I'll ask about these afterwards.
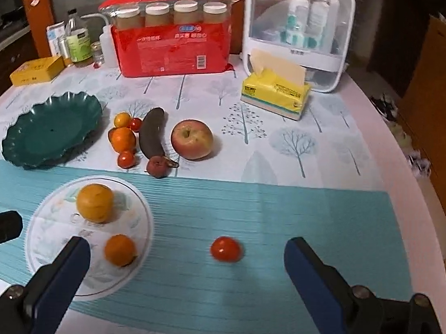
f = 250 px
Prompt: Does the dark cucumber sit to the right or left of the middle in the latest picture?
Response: left

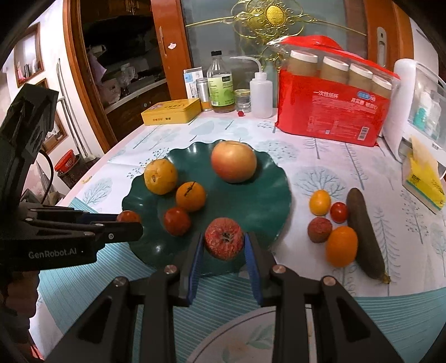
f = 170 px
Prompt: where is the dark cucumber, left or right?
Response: right

